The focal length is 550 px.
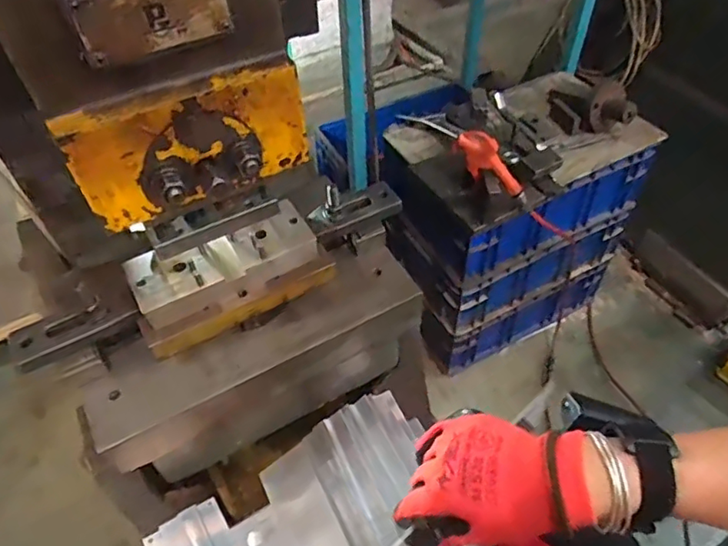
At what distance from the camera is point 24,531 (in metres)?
1.187

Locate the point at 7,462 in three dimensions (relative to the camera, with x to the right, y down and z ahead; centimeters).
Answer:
(-74.7, 39.8, 120.2)

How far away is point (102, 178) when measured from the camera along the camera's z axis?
0.390m

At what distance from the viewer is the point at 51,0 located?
320 mm

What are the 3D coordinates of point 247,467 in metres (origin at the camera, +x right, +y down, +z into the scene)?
(-0.237, 0.398, 1.143)

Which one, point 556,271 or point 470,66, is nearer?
point 556,271

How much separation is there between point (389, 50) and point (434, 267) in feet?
3.885

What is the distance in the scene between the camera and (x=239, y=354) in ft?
1.893

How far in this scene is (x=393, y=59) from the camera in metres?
2.036

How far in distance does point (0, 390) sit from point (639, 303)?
153.2 cm

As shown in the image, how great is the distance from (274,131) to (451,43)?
178.1cm

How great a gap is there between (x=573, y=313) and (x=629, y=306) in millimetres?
165

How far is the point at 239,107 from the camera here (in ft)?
1.328

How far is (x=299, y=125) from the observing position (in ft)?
1.448

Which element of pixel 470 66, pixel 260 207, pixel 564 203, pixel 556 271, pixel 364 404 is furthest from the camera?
pixel 470 66

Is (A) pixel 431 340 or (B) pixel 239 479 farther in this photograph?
(A) pixel 431 340

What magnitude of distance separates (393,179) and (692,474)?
86.9cm

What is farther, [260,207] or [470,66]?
[470,66]

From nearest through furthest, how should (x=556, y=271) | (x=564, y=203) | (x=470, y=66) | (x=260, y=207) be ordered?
1. (x=260, y=207)
2. (x=564, y=203)
3. (x=556, y=271)
4. (x=470, y=66)

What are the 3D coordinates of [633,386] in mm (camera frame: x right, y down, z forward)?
(655, 275, 1310)

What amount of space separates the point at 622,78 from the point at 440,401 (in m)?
0.881

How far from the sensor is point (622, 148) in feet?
3.510

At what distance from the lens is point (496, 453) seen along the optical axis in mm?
365
